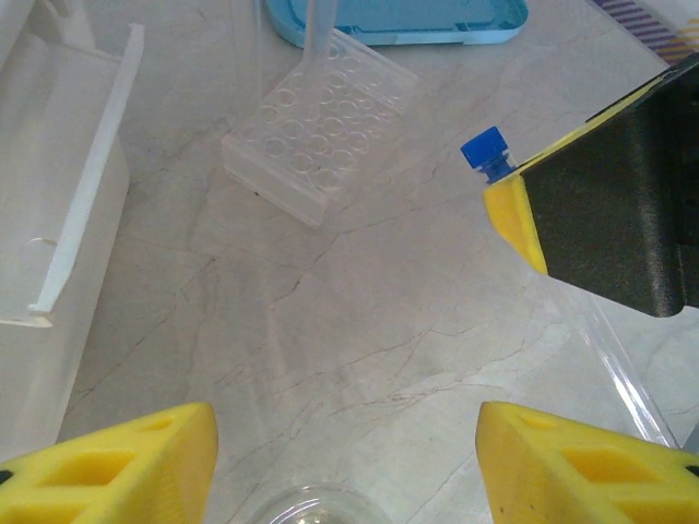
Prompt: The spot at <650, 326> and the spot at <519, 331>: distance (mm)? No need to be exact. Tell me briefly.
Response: The Euclidean distance from the spot at <650, 326> to the spot at <519, 331> measures 105 mm.

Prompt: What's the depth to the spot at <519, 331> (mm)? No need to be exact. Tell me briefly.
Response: In this image, the depth of the spot at <519, 331> is roughly 283 mm.

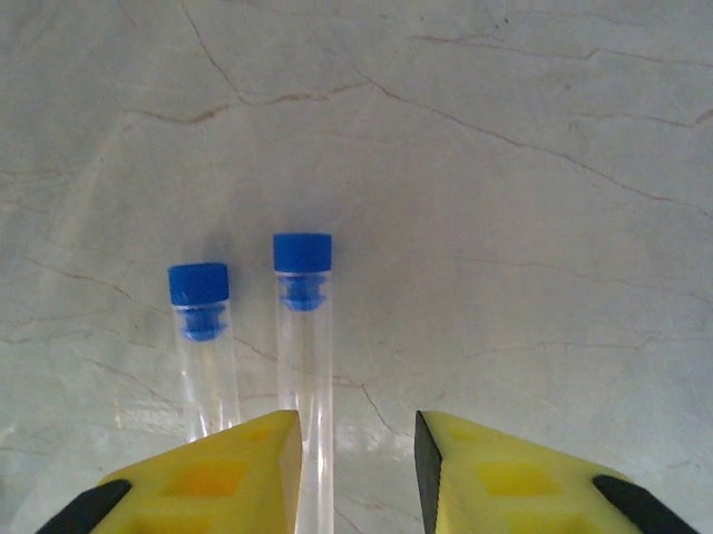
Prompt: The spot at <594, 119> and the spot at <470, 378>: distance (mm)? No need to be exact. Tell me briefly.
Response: The Euclidean distance from the spot at <594, 119> to the spot at <470, 378> measures 80 mm.

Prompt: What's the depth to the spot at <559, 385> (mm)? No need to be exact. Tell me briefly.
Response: In this image, the depth of the spot at <559, 385> is roughly 127 mm.

